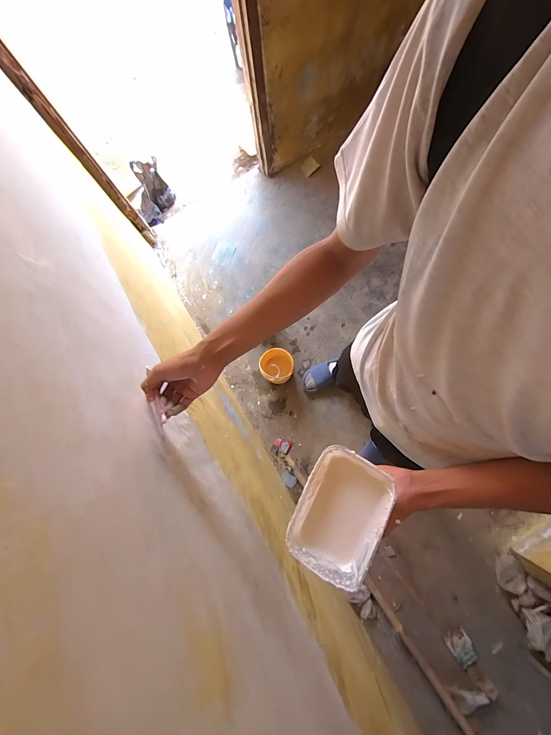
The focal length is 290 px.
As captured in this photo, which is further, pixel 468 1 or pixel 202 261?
pixel 202 261

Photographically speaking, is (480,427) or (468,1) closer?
(468,1)

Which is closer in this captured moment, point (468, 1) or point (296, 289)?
point (468, 1)

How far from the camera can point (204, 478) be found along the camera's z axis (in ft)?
1.912

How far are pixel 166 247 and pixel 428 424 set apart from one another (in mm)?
1663

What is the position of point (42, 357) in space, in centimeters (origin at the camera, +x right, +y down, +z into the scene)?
(-26.9, -1.1, 33.7)

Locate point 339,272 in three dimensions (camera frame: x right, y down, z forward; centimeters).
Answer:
(9.4, -13.9, 42.7)

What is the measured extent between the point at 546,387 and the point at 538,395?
0.051ft

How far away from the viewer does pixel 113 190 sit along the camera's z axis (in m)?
1.295

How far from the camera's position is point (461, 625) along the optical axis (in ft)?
4.063

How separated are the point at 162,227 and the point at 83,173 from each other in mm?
560

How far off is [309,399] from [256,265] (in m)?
0.801

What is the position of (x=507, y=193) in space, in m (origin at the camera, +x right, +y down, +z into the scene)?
(0.142, -0.106, 0.176)

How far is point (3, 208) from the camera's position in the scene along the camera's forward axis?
44.4 centimetres

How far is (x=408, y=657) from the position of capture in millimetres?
1232

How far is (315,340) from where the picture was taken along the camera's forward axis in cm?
151.0

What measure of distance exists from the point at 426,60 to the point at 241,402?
1.378 meters

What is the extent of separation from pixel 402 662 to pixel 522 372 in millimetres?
1556

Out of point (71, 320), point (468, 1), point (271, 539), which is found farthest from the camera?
point (271, 539)

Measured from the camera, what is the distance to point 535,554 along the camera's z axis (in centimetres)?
115.4

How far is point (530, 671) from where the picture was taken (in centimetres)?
122.1

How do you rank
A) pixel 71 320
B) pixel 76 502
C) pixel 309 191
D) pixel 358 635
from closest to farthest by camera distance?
pixel 76 502 < pixel 71 320 < pixel 358 635 < pixel 309 191

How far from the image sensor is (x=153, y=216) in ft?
5.466
